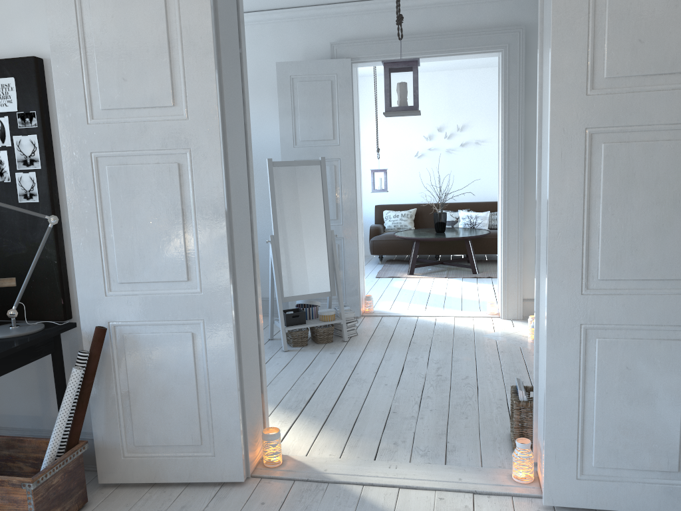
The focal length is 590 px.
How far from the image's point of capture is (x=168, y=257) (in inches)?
97.7

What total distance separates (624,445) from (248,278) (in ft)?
5.55

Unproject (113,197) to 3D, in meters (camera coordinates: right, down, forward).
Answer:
(-0.94, -0.28, 2.45)

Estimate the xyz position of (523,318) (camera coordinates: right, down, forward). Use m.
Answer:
(1.64, 0.47, 5.29)

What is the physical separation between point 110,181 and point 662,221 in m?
2.13

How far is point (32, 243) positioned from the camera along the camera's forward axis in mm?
2667

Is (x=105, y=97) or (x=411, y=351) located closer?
(x=105, y=97)

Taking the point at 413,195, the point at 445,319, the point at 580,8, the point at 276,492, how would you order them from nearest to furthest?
1. the point at 580,8
2. the point at 276,492
3. the point at 445,319
4. the point at 413,195

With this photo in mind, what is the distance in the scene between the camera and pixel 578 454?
2297mm

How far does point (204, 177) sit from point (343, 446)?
1.51m

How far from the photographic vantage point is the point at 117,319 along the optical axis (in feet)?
8.32

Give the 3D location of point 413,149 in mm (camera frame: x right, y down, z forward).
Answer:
(1142, -1817, 9166)

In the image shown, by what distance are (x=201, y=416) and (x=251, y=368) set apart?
0.98ft

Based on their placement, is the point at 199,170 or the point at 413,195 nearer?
the point at 199,170

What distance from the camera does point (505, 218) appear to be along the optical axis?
5.17 metres

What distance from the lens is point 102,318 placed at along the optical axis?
2.54m

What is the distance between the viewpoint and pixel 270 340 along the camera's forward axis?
4.93 m

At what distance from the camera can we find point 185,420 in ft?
8.51

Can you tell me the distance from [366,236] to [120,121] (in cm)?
726

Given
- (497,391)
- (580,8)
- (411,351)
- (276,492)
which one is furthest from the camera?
(411,351)

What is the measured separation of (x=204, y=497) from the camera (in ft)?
8.39

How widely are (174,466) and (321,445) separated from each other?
742 mm

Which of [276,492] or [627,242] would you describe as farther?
[276,492]
